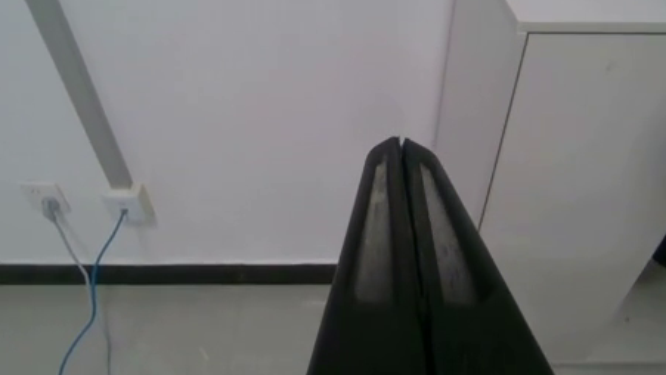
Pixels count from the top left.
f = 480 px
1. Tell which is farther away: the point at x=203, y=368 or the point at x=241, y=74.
point at x=203, y=368
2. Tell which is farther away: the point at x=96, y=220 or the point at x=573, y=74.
point at x=96, y=220
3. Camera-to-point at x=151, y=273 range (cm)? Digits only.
117.2
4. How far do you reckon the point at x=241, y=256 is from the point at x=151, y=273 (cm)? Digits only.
22.3
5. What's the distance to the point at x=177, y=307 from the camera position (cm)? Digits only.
115.8
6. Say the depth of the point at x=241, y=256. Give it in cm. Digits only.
113.5
